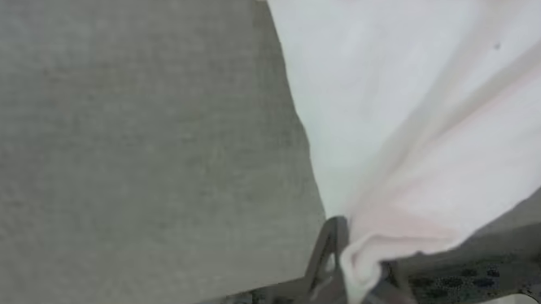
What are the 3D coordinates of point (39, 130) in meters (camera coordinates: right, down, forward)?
(-0.077, -0.007, 0.151)

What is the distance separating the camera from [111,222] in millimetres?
162

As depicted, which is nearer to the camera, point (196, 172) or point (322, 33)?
point (322, 33)

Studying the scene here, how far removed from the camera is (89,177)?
15.6 cm

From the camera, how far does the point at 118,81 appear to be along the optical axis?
146 mm

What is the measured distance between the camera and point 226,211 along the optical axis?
0.534ft

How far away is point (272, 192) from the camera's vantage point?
6.33 inches

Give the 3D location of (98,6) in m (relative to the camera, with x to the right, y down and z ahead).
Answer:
(-0.054, -0.046, 0.139)

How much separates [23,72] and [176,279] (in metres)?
0.091

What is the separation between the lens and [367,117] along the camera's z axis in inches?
5.05

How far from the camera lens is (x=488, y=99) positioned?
0.128 metres

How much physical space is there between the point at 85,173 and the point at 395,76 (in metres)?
0.114

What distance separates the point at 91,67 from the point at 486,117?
0.133 metres

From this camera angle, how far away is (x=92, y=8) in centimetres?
14.0

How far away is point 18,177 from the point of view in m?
0.155

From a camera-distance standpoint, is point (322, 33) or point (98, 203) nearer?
point (322, 33)

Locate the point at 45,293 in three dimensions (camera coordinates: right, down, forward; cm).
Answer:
(-8.5, 5.4, 16.7)

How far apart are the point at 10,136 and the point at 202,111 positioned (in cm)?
6.3

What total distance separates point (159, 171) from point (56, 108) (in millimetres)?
38

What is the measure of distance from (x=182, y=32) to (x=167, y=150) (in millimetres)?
42
